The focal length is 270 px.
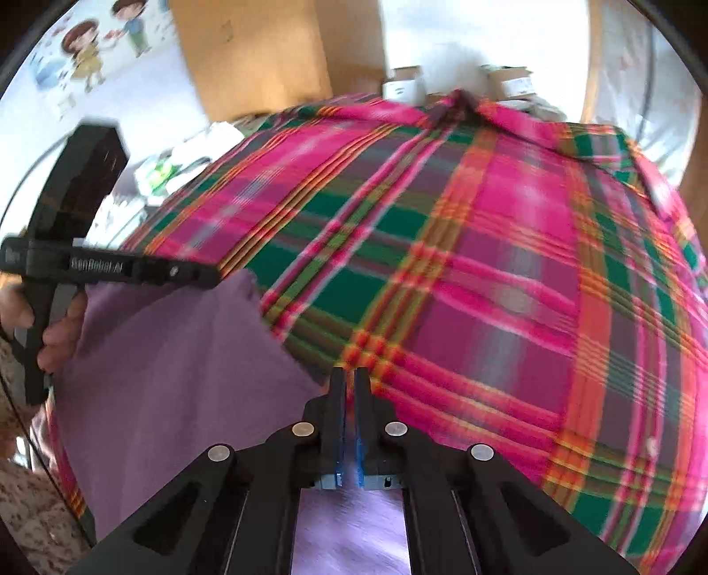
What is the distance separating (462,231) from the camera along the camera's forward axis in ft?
0.629

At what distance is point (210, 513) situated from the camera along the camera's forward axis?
41 mm

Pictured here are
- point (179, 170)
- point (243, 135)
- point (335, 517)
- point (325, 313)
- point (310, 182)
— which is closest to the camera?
point (335, 517)

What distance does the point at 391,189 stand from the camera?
23.5cm

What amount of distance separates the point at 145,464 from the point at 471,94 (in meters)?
0.514

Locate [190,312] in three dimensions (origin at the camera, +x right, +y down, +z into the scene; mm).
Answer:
(-113, 6, 167)

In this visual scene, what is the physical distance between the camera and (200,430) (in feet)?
0.397

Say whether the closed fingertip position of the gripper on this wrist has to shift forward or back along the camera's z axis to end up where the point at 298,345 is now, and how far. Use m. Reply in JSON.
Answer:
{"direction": "forward", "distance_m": 0.029}

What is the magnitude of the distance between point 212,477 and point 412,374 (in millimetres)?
110

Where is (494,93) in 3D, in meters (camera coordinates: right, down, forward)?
(0.588, -0.875, 0.763)

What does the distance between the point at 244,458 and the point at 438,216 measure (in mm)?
206

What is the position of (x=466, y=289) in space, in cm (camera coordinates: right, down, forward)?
(7.2, -1.0, 16.3)

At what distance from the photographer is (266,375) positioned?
135 mm

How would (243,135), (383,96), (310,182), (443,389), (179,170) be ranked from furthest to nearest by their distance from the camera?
(383,96) > (179,170) > (243,135) > (310,182) > (443,389)

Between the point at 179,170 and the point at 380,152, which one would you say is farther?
the point at 179,170

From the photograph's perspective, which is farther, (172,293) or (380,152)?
(380,152)

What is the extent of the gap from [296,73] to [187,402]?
1.073 meters

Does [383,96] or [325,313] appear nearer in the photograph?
[325,313]

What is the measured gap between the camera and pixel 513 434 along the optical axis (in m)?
0.111

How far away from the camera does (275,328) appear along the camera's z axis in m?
0.167

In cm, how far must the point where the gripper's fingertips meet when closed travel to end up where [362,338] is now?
3.1

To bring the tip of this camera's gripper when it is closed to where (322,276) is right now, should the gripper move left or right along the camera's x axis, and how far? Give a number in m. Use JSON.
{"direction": "left", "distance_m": 0.022}

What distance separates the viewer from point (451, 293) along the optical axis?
0.163 m

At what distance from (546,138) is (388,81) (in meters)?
1.145

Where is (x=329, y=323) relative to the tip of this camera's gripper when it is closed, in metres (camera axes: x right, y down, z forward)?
(-0.015, -0.025, 0.034)

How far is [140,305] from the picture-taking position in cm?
17.7

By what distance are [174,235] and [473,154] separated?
35.7cm
